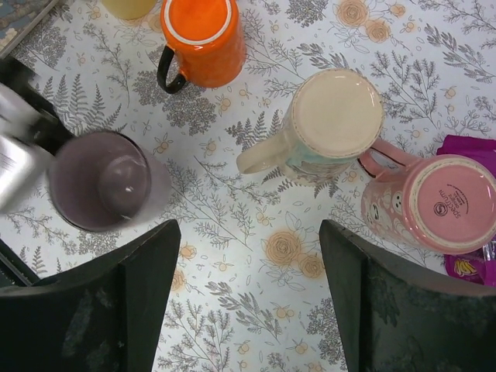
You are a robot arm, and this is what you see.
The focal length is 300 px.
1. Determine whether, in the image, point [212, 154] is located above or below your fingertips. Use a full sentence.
Point [212, 154] appears above the fingertips in the image.
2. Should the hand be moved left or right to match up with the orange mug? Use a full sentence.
The side of the gripper that the orange mug is on is the left.
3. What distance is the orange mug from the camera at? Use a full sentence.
As far as I can tell, the orange mug is 0.31 m from the camera.
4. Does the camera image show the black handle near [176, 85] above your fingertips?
Yes.
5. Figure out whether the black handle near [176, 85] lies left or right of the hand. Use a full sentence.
Aligning the TCP with the black handle near [176, 85] requires a shift to the left.
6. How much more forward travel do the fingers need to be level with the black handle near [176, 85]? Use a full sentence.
Along the tool axis, the black handle near [176, 85] sits beyond the tool tip by 0.26 m.
